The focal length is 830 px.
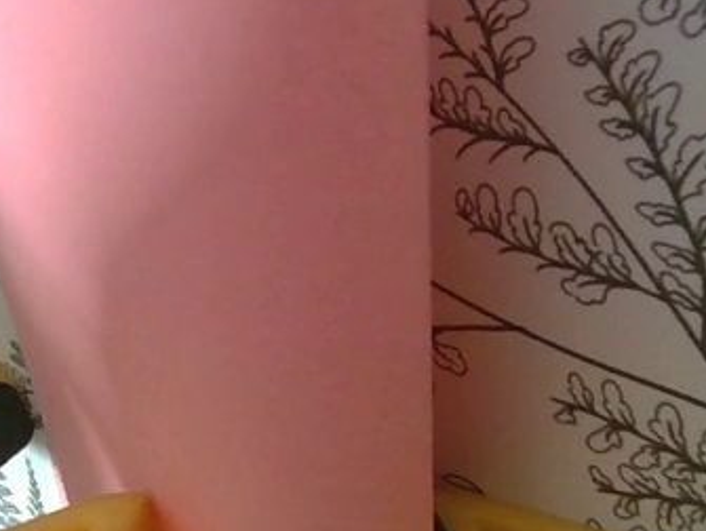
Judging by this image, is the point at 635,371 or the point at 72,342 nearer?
the point at 635,371

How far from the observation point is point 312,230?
0.228 ft

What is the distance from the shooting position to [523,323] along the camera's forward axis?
77 millimetres

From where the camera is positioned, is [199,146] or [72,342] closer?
[199,146]

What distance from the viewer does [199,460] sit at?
84 mm

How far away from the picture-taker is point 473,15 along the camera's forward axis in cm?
6.9

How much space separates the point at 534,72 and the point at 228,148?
0.085ft

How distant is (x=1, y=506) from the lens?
0.616 feet

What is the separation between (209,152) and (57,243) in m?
0.028

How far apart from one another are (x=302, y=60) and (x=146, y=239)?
0.025m

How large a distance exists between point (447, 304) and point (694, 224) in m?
0.025

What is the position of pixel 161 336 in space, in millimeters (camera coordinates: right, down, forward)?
(-19, 7, 81)

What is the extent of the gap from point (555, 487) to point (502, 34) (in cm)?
4.3

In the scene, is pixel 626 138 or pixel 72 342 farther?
pixel 72 342

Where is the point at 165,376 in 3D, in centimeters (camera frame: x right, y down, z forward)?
(-1.9, 1.1, 8.3)

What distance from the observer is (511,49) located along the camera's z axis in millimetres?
68

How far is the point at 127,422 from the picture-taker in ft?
0.299

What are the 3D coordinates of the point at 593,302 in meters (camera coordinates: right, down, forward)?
(0.020, 0.003, 0.072)

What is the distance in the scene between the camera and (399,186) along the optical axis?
0.070 metres

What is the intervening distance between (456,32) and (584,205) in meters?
0.018

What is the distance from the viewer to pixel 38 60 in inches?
3.09
